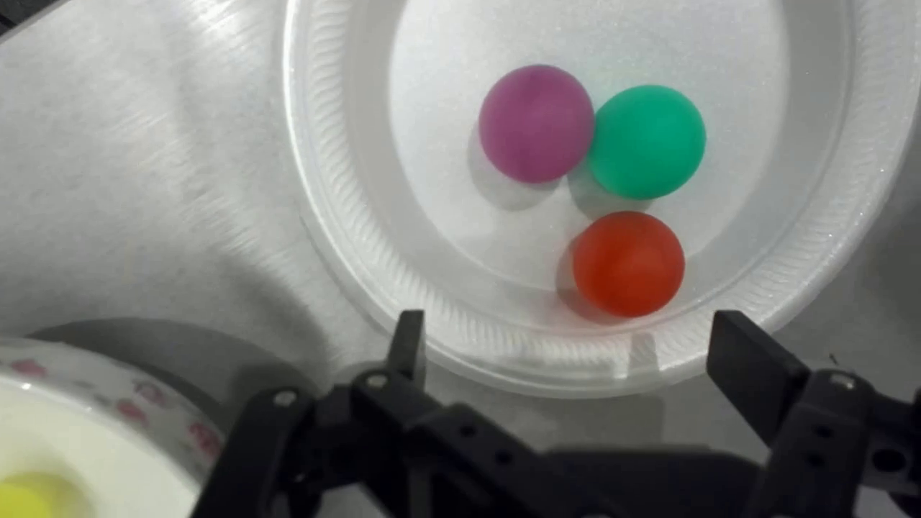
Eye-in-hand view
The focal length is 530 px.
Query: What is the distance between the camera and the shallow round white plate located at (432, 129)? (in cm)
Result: 19.9 centimetres.
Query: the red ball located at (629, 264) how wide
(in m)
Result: 0.040 metres.
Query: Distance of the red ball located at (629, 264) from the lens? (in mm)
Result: 184 millimetres.
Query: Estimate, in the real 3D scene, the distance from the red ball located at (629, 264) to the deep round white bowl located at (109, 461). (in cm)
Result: 21.2 centimetres.
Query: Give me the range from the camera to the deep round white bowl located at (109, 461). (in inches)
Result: 8.1 inches.
